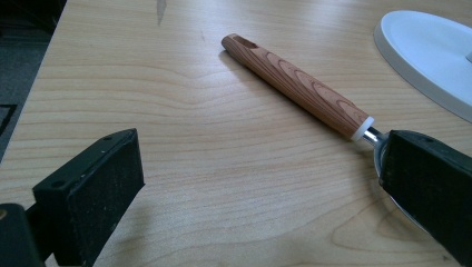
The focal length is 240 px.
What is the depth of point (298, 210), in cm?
12.1
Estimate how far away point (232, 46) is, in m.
0.184
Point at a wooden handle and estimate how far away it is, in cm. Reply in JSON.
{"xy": [305, 90], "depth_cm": 15.7}
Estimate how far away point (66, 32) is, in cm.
17.1
